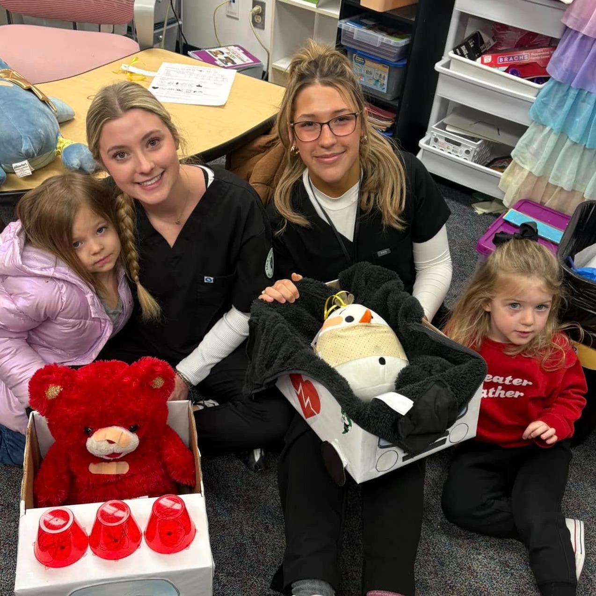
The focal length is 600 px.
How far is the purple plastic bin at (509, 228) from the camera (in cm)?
204.9
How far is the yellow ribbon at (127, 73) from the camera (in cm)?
178.6
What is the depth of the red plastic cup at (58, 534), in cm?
87.8
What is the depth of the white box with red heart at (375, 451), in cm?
110.1
